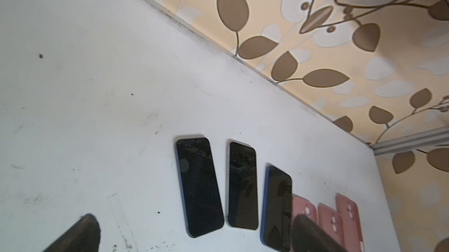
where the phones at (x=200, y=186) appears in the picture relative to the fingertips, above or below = above
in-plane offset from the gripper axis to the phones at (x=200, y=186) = 0.4 in right and 6.7 in down
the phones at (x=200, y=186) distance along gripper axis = 7.5 in
